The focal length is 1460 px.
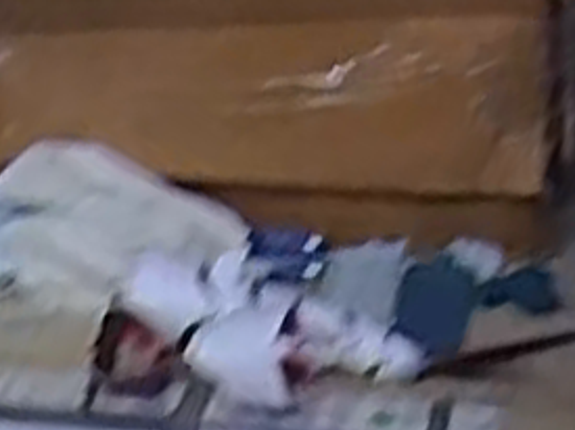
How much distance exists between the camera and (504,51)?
71.1cm

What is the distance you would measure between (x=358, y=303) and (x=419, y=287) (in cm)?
6.8

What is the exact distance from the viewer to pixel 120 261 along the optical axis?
2.492 ft

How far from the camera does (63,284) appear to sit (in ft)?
2.509

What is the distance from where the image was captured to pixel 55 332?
74.6 centimetres

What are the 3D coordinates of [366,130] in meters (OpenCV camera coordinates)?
(0.040, -0.043, 0.751)

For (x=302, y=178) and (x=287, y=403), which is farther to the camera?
(x=302, y=178)

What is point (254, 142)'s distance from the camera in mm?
764

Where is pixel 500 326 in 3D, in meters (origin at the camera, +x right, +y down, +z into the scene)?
(0.105, 0.055, 0.742)

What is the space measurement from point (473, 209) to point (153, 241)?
0.549ft

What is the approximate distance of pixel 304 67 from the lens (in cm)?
73.1

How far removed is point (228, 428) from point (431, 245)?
0.178m

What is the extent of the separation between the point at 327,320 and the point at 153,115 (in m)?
0.151

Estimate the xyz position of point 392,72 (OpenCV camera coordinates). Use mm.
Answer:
(51, -71, 726)

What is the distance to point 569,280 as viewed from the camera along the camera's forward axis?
773mm

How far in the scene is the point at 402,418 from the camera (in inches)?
26.30

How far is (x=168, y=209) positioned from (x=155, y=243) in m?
0.019

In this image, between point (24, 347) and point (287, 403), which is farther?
point (24, 347)

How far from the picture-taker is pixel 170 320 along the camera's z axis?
0.702 meters

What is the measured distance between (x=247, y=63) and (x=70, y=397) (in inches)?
7.41
